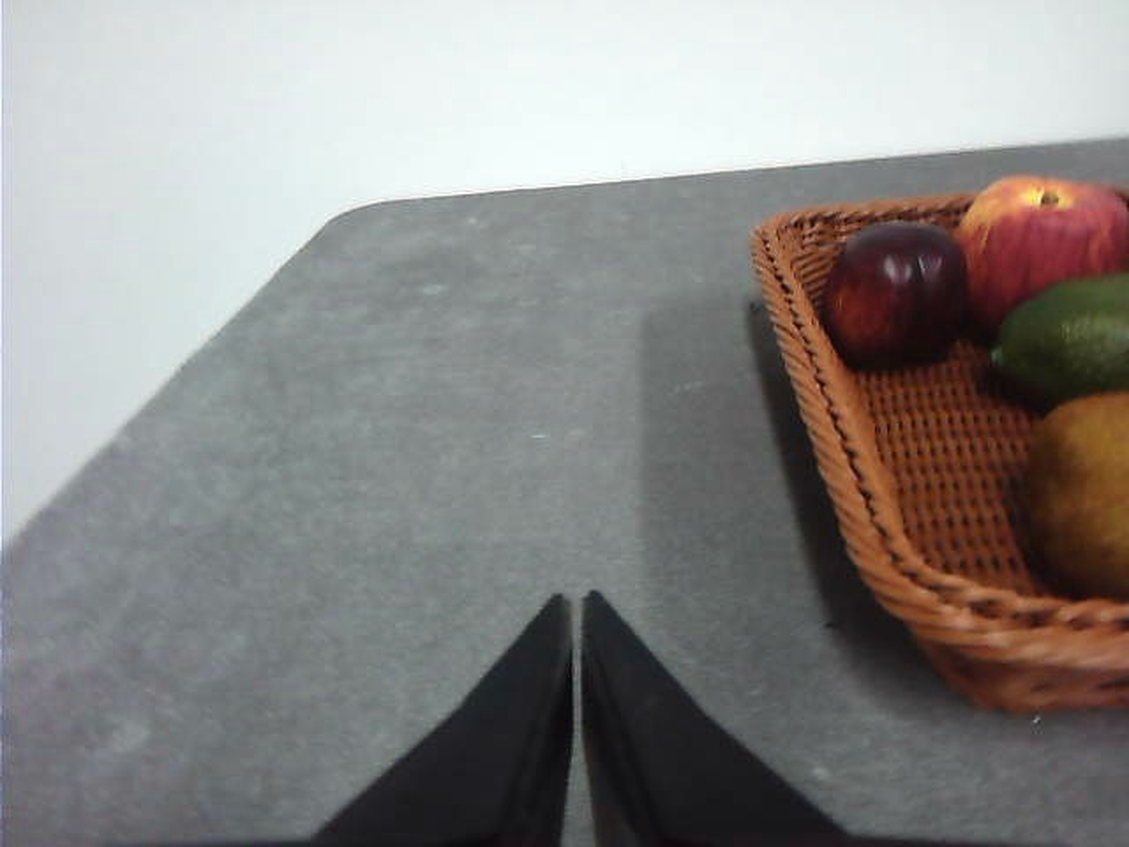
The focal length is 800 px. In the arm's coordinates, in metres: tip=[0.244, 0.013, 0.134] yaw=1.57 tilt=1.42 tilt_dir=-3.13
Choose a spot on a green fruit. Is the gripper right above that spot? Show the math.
Green fruit: at (1075, 336)
Going straight down, the gripper lands: below the image
Error right in the image ≈ 0.183 m
Error up in the image ≈ 0.191 m
Image right, in the arm's axes = (cos(yaw), sin(yaw)) = (cos(1.57), sin(1.57)) = (0.001, 1.000)
Image up, in the arm's axes = (-sin(yaw), cos(yaw)) = (-1.000, 0.001)
Move = error right × image right + error up × image up = 0.183 × (0.001, 1.000) + 0.191 × (-1.000, 0.001) = (-0.191, 0.183) m
Target = tip + move = (0.244, 0.013) + (-0.191, 0.183) = (0.053, 0.196) m
Length of the move = √((-0.191)² + 0.183²) = 0.265 m
Lined up (within 0.02 m)? 0.265 ≥ 0.02, so no
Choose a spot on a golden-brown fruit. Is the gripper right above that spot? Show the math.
Golden-brown fruit: at (1078, 491)
Going straight down, the gripper lands: below the image
Error right in the image ≈ 0.141 m
Error up in the image ≈ 0.105 m
Image right, in the arm's axes = (cos(yaw), sin(yaw)) = (cos(1.57), sin(1.57)) = (0.001, 1.000)
Image up, in the arm's axes = (-sin(yaw), cos(yaw)) = (-1.000, 0.001)
Move = error right × image right + error up × image up = 0.141 × (0.001, 1.000) + 0.105 × (-1.000, 0.001) = (-0.105, 0.141) m
Target = tip + move = (0.244, 0.013) + (-0.105, 0.141) = (0.139, 0.154) m
Length of the move = √((-0.105)² + 0.141²) = 0.176 m
Lined up (within 0.02 m)? 0.176 ≥ 0.02, so no
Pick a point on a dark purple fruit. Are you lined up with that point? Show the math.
Dark purple fruit: at (897, 292)
Going straight down, the gripper lands: below the image
Error right in the image ≈ 0.131 m
Error up in the image ≈ 0.234 m
Image right, in the arm's axes = (cos(yaw), sin(yaw)) = (cos(1.57), sin(1.57)) = (0.001, 1.000)
Image up, in the arm's axes = (-sin(yaw), cos(yaw)) = (-1.000, 0.001)
Move = error right × image right + error up × image up = 0.131 × (0.001, 1.000) + 0.234 × (-1.000, 0.001) = (-0.234, 0.131) m
Target = tip + move = (0.244, 0.013) + (-0.234, 0.131) = (0.010, 0.144) m
Length of the move = √((-0.234)² + 0.131²) = 0.268 m
Lined up (within 0.02 m)? 0.268 ≥ 0.02, so no
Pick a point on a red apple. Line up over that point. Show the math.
Red apple: at (1045, 239)
Going straight down, the gripper lands: below the image
Error right in the image ≈ 0.193 m
Error up in the image ≈ 0.240 m
Image right, in the arm's axes = (cos(yaw), sin(yaw)) = (cos(1.57), sin(1.57)) = (0.001, 1.000)
Image up, in the arm's axes = (-sin(yaw), cos(yaw)) = (-1.000, 0.001)
Move = error right × image right + error up × image up = 0.193 × (0.001, 1.000) + 0.240 × (-1.000, 0.001) = (-0.240, 0.193) m
Target = tip + move = (0.244, 0.013) + (-0.240, 0.193) = (0.004, 0.206) m
Length of the move = √((-0.240)² + 0.193²) = 0.308 m
Lined up before moving (within 0.02 m)? 0.308 ≥ 0.02, so no
